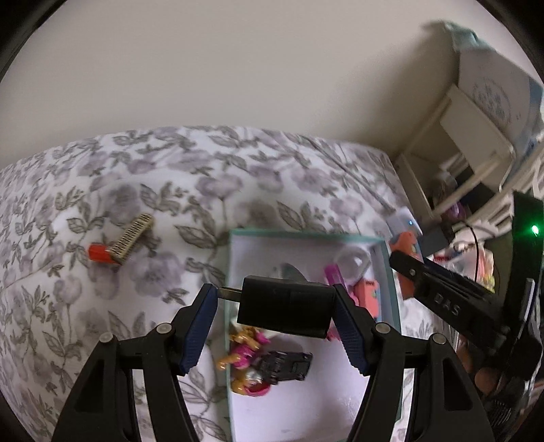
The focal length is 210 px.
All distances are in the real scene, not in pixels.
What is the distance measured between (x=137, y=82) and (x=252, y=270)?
407 mm

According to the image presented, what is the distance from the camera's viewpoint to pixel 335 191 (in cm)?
35.2

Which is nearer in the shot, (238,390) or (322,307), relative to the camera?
(322,307)

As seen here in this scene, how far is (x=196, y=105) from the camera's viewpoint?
0.336m

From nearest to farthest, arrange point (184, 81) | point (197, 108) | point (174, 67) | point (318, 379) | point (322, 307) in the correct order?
point (322, 307) < point (318, 379) < point (174, 67) < point (184, 81) < point (197, 108)

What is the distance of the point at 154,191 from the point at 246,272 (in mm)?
186

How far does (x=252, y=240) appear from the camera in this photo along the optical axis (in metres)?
0.270

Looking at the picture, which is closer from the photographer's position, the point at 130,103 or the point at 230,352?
the point at 230,352

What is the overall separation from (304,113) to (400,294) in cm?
39.8

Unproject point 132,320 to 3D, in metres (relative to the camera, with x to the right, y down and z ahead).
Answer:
(-0.170, 0.106, 0.199)

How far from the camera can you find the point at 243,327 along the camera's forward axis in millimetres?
198

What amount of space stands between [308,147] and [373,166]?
0.162 metres

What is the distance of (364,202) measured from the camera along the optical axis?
14.12 inches

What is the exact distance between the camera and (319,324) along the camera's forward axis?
3.84 inches

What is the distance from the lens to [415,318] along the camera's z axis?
10.88 inches

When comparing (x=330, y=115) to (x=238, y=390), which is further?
(x=330, y=115)

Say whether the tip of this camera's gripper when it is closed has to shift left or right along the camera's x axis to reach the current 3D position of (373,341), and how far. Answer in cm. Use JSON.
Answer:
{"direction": "right", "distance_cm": 3.9}

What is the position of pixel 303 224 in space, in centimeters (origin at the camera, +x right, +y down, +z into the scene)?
(4.7, -1.4, 31.0)

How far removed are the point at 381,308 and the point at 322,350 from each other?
0.115 m

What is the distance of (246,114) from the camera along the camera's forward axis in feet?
1.229

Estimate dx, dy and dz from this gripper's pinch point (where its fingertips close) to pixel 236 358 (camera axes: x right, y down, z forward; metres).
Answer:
(-0.034, 0.089, 0.048)

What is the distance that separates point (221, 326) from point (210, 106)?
0.383 m

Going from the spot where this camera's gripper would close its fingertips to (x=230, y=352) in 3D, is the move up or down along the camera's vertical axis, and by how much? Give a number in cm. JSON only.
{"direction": "down", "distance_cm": 8.6}

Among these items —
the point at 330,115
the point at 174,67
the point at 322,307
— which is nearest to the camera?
the point at 322,307

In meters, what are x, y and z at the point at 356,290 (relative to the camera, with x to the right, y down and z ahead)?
(0.117, 0.079, 0.264)

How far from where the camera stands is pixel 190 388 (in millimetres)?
181

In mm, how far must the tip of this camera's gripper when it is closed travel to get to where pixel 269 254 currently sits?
144
